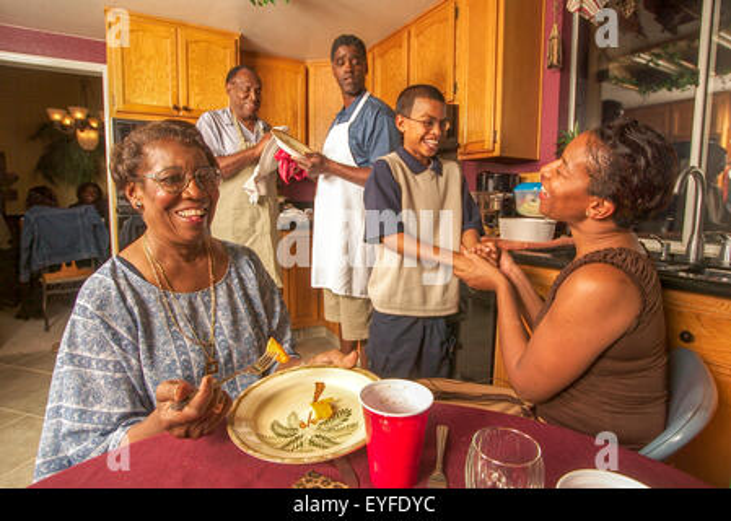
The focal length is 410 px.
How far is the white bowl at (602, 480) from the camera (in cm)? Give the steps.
Edges: (555, 485), (648, 486)
True size ~ 10.7 cm
Size in pixels = sqrt((648 - 555)**2 + (486 - 485)**2) = 93 px
Distance = focal length * true size / size in pixels = 410 * 10.7 / 93 = 47.2 cm
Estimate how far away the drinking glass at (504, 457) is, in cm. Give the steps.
Edges: (464, 465), (545, 465)
True size ~ 10.2 cm
Size in pixels = 545 - 464 = 81 px
Distance = focal length * true size / size in pixels = 410 * 10.2 / 81 = 51.6 cm
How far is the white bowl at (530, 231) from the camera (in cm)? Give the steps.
Edges: (498, 228), (555, 231)
True size ~ 30.6 cm
Size in pixels = sqrt((555 - 498)**2 + (231 - 228)**2) = 57 px
Distance = focal length * true size / size in pixels = 410 * 30.6 / 57 = 220.1 cm
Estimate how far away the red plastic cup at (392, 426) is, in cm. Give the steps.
Edges: (396, 379), (396, 488)
True size ~ 13.9 cm
Size in pixels = 488 - 379 = 109 px
Distance = focal length * true size / size in pixels = 410 * 13.9 / 109 = 52.3 cm
